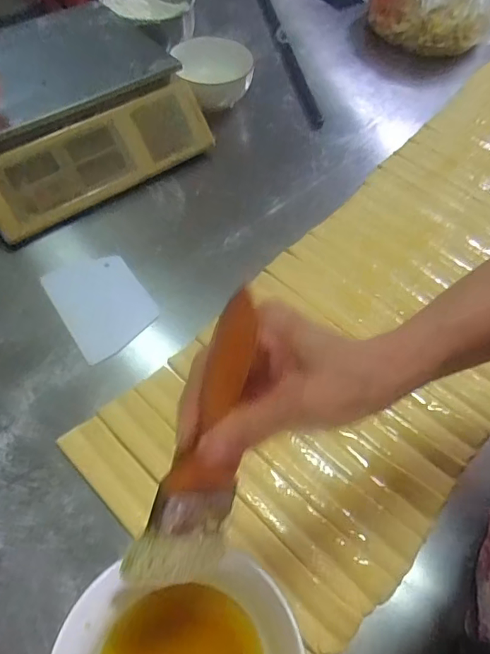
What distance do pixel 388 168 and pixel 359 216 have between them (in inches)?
4.79

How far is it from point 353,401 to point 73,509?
344 mm

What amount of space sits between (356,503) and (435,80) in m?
0.810

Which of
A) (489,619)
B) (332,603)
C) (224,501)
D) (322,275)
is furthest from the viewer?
(322,275)

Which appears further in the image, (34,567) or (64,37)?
(64,37)

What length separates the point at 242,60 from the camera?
82.3cm

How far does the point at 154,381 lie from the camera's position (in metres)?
0.568

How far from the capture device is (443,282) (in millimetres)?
668

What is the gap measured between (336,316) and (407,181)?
273 millimetres

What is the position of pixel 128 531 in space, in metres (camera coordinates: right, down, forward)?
(-0.108, 0.190, 0.474)

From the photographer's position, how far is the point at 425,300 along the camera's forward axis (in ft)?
2.148

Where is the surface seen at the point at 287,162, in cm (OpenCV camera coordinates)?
(6.6, -25.6, 79.0)

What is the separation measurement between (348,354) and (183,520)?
0.125 m

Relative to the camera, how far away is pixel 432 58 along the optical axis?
935mm

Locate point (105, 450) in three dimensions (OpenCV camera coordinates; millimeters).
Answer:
(-142, 125, 518)

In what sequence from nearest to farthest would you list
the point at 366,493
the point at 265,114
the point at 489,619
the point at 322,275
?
the point at 489,619 → the point at 366,493 → the point at 322,275 → the point at 265,114

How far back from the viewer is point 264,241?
0.711 meters

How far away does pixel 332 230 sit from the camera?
0.695 m

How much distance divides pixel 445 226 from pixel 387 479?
0.381 meters

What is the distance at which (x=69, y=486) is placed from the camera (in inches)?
19.73

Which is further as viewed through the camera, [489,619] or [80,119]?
[80,119]

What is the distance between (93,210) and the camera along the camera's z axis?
697 millimetres
